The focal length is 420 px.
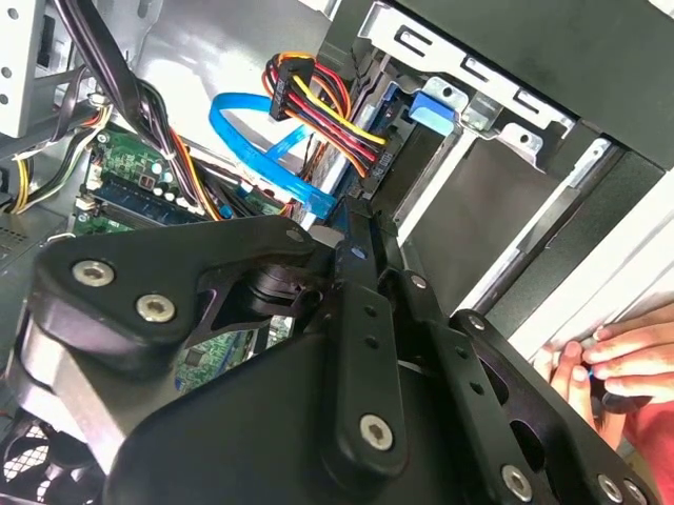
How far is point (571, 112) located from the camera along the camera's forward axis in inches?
5.70

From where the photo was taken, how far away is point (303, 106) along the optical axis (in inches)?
6.43

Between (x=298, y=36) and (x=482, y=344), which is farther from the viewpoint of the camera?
(x=298, y=36)

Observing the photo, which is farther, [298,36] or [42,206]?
[42,206]

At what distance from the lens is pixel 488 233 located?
0.737 ft

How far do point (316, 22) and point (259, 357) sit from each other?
0.887 feet

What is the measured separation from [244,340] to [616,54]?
0.31m

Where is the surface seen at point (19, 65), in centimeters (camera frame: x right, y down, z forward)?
(-11.1, -6.5, 14.5)

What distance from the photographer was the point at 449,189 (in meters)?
0.31

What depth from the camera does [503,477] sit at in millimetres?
66

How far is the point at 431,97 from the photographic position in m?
0.15

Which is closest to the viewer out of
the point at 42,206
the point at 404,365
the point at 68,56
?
the point at 404,365

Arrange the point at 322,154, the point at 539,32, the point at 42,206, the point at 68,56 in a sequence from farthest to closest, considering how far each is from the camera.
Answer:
the point at 42,206 > the point at 68,56 > the point at 322,154 > the point at 539,32

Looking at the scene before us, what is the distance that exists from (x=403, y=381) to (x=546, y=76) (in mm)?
111

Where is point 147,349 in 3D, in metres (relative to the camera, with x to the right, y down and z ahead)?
(-0.030, 0.016, 0.067)

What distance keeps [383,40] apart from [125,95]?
0.432 feet

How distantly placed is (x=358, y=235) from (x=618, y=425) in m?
0.45

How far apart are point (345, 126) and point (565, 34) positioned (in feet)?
0.26

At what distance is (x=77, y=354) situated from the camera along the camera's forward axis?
0.223ft

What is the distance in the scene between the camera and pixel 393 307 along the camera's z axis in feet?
0.41

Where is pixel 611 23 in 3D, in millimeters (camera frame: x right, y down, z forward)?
(86, -70, 128)

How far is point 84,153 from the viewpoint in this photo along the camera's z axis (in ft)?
1.03

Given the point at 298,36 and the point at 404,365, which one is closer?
the point at 404,365
